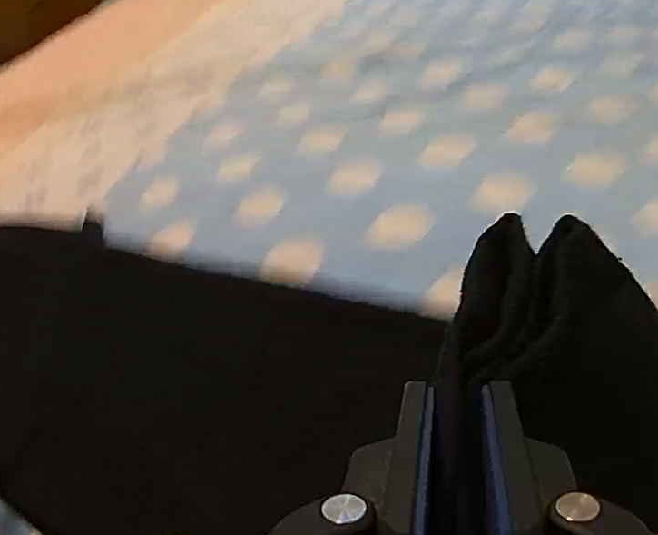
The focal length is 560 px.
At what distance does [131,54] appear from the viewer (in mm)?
645

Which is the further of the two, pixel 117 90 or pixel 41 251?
pixel 117 90

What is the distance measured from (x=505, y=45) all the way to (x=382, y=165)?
0.647 ft

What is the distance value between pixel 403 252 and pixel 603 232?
0.335 feet

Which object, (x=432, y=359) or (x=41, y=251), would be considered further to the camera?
(x=41, y=251)

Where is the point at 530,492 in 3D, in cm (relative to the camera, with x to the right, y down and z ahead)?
(2.9, 3.4, 7.5)

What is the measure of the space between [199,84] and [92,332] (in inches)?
12.08

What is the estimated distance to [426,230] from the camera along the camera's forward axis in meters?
0.287

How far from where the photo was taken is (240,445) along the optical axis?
0.702ft

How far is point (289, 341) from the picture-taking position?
244 mm

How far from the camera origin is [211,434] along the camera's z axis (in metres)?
0.221

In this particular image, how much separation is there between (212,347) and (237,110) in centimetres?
25.5

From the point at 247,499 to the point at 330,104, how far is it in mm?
306

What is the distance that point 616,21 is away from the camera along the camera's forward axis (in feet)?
1.445

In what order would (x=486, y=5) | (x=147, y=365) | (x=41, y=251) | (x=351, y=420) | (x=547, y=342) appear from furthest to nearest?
(x=486, y=5) → (x=41, y=251) → (x=147, y=365) → (x=351, y=420) → (x=547, y=342)

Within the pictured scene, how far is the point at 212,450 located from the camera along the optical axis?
0.709 feet

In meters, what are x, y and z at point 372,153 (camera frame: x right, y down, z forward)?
(0.027, -0.073, 0.352)

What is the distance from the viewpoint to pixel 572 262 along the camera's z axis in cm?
14.9

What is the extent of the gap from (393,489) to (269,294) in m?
0.186

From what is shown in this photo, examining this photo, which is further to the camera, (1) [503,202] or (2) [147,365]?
(1) [503,202]

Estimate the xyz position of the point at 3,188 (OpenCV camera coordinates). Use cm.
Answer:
(-31.2, -6.9, 45.6)

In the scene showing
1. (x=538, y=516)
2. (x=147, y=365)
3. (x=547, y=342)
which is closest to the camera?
(x=538, y=516)

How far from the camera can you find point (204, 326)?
0.263 m
